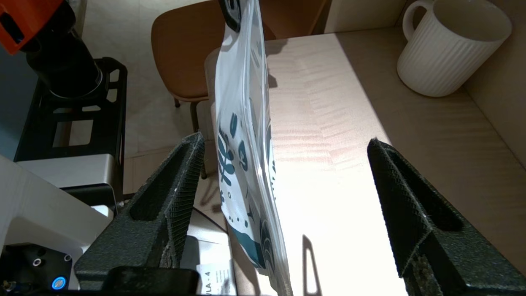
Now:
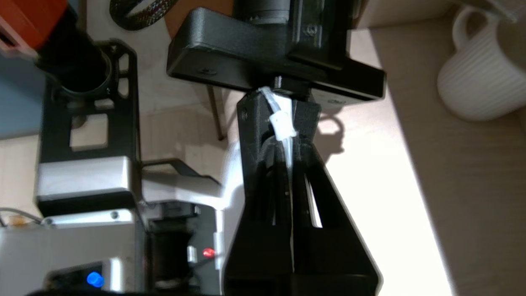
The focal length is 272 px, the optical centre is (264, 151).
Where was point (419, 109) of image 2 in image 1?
[386, 90]
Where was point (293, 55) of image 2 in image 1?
moved
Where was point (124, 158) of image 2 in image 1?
[107, 156]
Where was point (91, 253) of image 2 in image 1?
[64, 224]
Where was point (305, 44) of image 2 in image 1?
moved
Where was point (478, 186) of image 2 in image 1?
[447, 149]
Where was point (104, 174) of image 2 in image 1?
[85, 170]
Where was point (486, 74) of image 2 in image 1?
[434, 45]
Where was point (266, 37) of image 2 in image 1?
moved
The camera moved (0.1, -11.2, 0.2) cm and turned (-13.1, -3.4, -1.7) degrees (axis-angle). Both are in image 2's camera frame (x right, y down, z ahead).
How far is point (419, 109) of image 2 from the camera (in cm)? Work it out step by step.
Same point in image 1: (386, 90)
Lens distortion: small
Without the rotation = (386, 90) rotated by (13.1, 3.4, 1.7) degrees = (420, 21)
Parallax in y = 21 - 109 = -88 px
Pixels from centre = 21 - 151 = -130 px
Depth = (focal length * move down - pixels from centre * move ahead) / parallax = (272 * (-11.2) - (-130) * 0.2) / (-88) = (-3046.4 - (-26)) / (-88) = -3020.4 / (-88) = 34.3 cm
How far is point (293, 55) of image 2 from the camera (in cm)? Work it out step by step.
Same point in image 1: it moved, so can't triangulate
Depth by eye ~ 11.9 cm
